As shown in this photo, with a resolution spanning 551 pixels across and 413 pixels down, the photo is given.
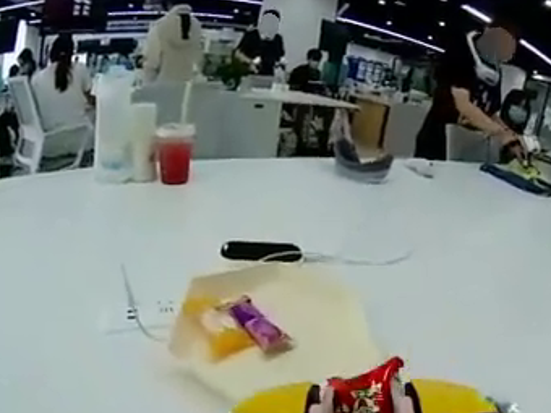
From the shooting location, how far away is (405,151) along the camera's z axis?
180.00 inches

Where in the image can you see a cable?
(333, 259)

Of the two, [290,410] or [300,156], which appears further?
[300,156]

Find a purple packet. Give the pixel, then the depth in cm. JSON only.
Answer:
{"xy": [258, 324], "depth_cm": 33.8}

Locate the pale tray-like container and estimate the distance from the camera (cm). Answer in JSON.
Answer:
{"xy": [313, 308], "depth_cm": 38.2}

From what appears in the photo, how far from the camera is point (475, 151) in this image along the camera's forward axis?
136.9cm

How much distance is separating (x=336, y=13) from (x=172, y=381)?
6299 millimetres

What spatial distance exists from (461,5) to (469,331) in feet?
18.186

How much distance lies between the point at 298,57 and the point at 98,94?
5.046 meters

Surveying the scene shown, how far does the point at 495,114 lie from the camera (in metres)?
1.428

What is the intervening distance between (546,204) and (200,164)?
3.766 feet

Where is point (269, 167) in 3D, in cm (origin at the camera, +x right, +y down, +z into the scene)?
(-1.7, -10.5, 92.7)

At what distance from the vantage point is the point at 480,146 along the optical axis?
1.363 metres

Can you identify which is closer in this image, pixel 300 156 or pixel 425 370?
pixel 425 370

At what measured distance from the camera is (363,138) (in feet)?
15.285

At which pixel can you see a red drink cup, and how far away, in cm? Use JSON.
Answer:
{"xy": [174, 154], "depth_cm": 71.9}

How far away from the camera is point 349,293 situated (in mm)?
376

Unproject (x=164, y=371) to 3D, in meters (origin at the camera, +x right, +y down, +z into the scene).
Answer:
(-0.117, 0.156, 0.296)

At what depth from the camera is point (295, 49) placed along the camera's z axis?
514.9cm

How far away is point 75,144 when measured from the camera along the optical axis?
1753 millimetres

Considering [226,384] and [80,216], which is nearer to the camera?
[226,384]
